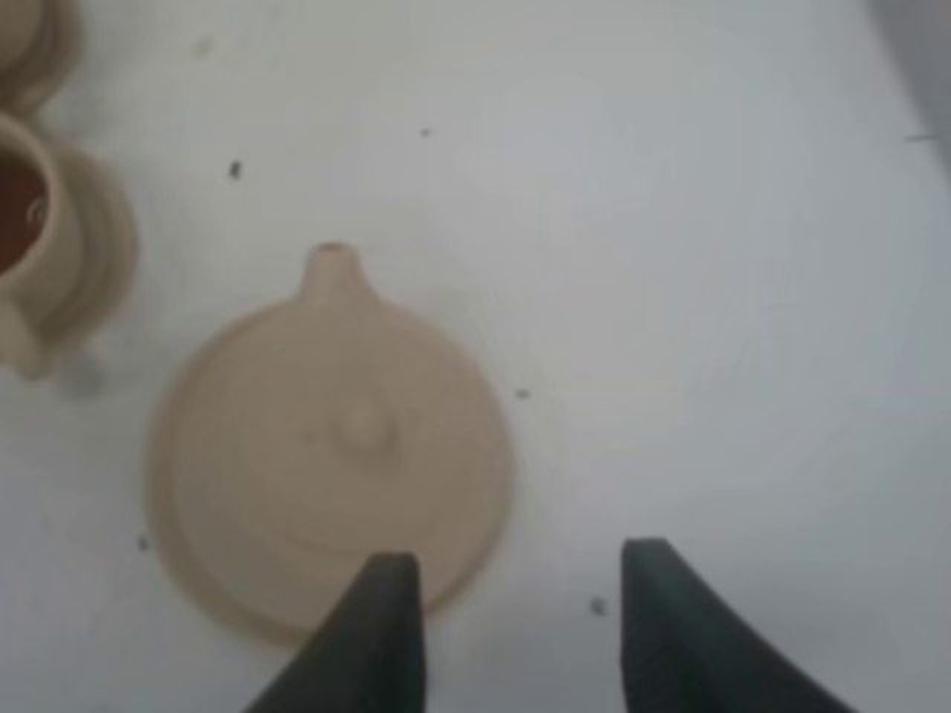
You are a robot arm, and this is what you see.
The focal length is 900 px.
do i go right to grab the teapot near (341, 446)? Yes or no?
no

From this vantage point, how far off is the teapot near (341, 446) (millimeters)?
281

